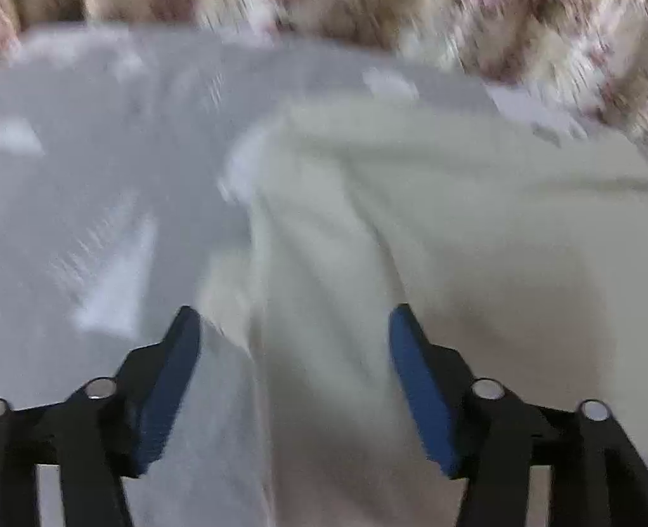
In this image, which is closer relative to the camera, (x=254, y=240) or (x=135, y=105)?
(x=254, y=240)

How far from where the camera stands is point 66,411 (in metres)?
0.064

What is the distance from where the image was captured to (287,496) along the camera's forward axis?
0.156 m

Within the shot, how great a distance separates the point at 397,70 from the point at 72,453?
0.440 metres

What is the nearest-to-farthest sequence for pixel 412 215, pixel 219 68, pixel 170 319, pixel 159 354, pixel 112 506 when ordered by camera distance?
pixel 112 506, pixel 159 354, pixel 170 319, pixel 412 215, pixel 219 68

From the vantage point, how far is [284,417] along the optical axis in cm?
17.7

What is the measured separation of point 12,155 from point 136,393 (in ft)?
0.863

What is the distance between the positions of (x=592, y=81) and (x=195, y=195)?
24.43 inches

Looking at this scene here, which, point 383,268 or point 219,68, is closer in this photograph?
point 383,268

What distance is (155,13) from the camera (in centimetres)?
39.8

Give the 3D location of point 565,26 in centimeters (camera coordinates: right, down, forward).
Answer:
(39.4, -35.2, 44.5)

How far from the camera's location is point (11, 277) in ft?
0.567

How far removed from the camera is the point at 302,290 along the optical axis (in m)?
0.214

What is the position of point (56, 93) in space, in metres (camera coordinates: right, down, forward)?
(-0.236, -0.145, 0.262)

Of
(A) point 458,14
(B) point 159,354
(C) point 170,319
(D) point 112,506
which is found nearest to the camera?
(D) point 112,506

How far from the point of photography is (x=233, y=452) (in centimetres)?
16.2

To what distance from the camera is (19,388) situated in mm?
145

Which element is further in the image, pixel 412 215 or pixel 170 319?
pixel 412 215

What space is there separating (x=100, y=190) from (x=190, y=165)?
0.065 metres

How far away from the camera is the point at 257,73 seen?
32.9cm

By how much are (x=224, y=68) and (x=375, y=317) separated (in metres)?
0.266

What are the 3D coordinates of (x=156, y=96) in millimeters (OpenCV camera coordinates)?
(-139, -136, 282)

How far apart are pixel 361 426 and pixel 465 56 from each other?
0.498 m
